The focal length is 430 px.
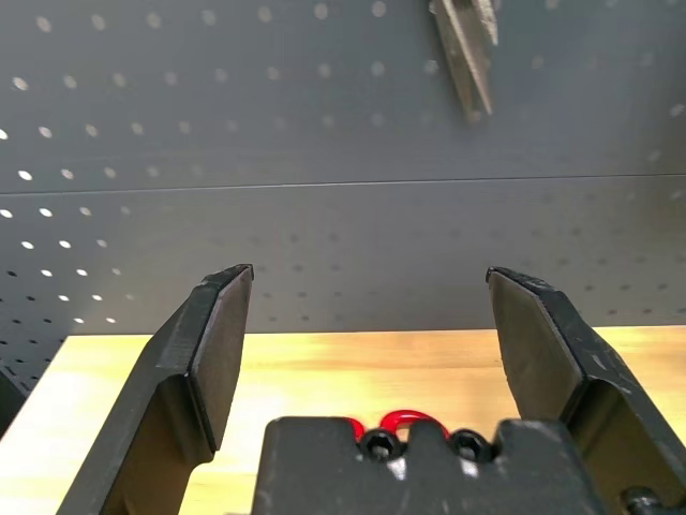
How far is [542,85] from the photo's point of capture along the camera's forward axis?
7.59 inches

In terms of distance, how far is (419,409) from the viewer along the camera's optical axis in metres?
0.26

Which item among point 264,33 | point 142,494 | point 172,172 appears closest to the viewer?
point 142,494

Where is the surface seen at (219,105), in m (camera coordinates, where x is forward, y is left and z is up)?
(0.202, 0.058, 0.073)

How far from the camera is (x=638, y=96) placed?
0.641ft

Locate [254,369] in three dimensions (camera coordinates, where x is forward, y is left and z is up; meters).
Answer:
(0.289, 0.058, -0.076)

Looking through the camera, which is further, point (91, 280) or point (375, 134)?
point (91, 280)

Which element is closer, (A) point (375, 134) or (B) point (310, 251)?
(A) point (375, 134)

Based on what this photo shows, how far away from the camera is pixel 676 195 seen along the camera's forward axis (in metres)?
0.23

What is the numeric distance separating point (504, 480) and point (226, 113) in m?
0.20

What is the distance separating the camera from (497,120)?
0.671 feet

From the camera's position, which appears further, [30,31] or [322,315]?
[322,315]

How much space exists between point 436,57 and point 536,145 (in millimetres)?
70

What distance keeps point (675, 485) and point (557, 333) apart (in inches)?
1.24

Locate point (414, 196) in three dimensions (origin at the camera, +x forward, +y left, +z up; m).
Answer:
(0.233, -0.041, 0.034)

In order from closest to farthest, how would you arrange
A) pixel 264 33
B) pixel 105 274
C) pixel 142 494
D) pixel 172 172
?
pixel 142 494 → pixel 264 33 → pixel 172 172 → pixel 105 274

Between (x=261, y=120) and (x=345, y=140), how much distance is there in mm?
43

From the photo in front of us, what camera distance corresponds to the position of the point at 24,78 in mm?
196

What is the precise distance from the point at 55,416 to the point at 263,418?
0.14 meters

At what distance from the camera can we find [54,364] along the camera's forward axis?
30.0cm

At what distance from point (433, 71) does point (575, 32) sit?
61mm

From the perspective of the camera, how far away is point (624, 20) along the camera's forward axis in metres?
0.17

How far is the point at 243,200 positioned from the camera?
23.7 centimetres
